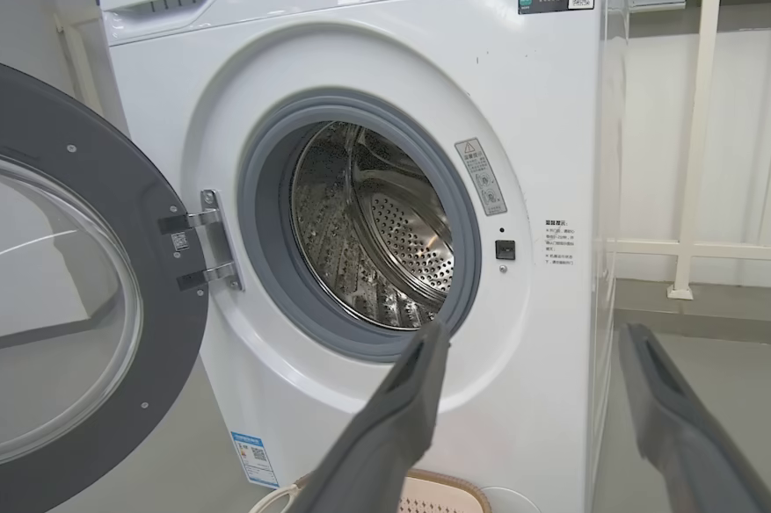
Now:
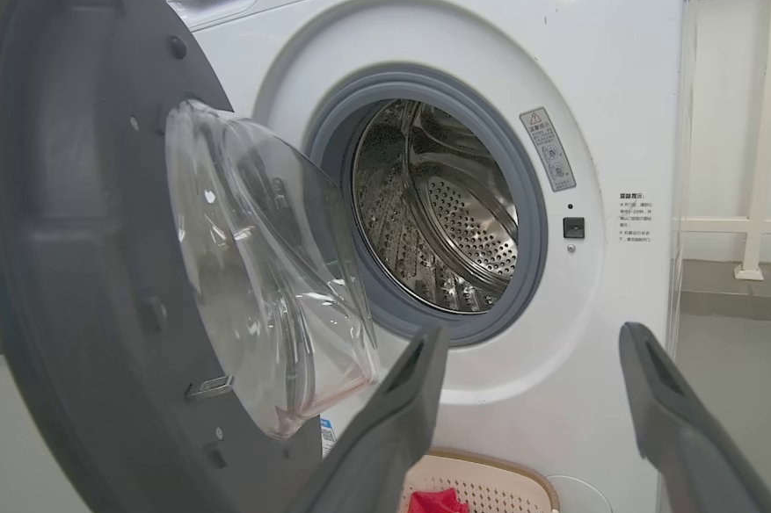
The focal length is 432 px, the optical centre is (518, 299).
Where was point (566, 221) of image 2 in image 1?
[498, 243]
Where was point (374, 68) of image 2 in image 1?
[314, 91]
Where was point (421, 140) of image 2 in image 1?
[365, 157]
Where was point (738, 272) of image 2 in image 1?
[670, 292]
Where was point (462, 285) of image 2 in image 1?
[404, 301]
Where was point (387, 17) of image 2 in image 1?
[328, 44]
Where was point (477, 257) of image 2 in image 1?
[420, 274]
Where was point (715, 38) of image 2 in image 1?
[649, 74]
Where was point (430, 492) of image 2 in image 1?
hidden
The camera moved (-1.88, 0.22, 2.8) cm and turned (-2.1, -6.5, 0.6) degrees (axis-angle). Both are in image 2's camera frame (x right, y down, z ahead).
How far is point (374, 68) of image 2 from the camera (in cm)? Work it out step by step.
Same point in image 1: (314, 91)
Lens distortion: small
Corrected for the turn = (314, 91) rotated by (2.1, 6.5, -0.6) degrees = (366, 83)
Parallax in y = 83 - 68 = 15 px
Pixels from centre = 83 - 299 = -216 px
Depth = (focal length * move down - pixels from centre * move ahead) / parallax = (432 * 0.22 - (-216) * 2.8) / 15 = (95.04 - (-604.8)) / 15 = 699.84 / 15 = 46.7 cm
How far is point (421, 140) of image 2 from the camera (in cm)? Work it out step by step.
Same point in image 1: (365, 157)
Lens distortion: small
Corrected for the turn = (365, 157) rotated by (2.1, 6.5, -0.6) degrees = (415, 146)
Parallax in x = 415 - 421 = -6 px, too small to triangulate
Depth by eye ~ 88.0 cm
